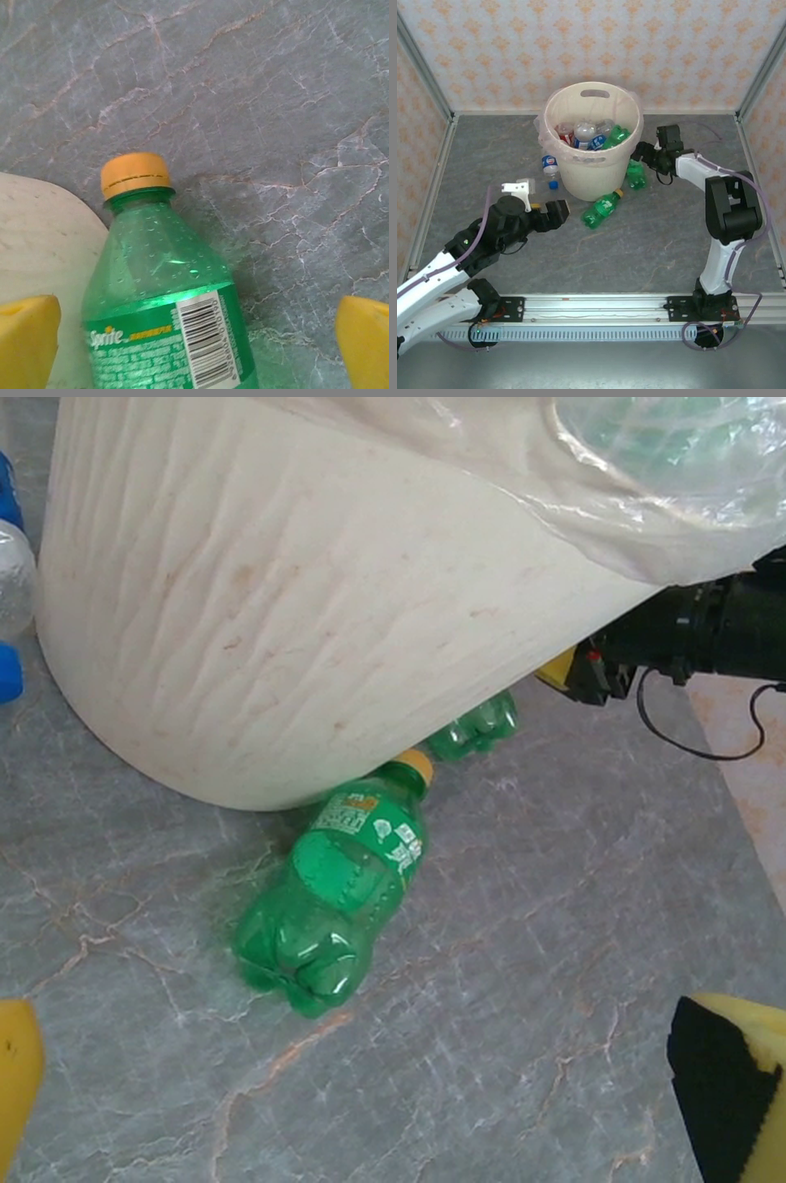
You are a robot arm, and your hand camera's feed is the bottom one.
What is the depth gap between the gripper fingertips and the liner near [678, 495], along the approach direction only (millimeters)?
96 mm
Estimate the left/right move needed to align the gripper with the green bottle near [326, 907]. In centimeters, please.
1.1 cm to the left
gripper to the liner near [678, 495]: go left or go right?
right
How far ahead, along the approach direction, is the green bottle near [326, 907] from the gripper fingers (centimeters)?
16.2 cm
